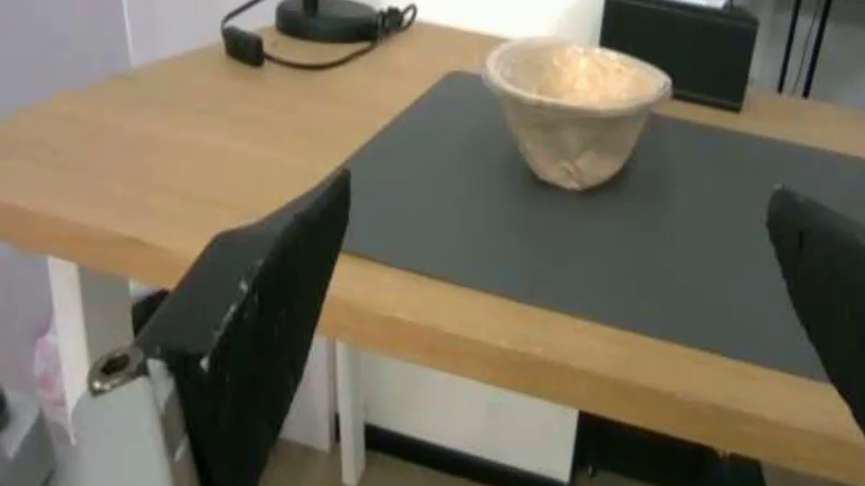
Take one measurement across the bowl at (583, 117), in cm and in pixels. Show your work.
Actual size ~ 12.7 cm
Opposite edges: (489, 86), (639, 136)
Size in pixels = sqrt((639 - 489)**2 + (136 - 86)**2) = 158 px
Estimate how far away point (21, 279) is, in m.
0.928
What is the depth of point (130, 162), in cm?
42.2
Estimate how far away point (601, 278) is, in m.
0.360
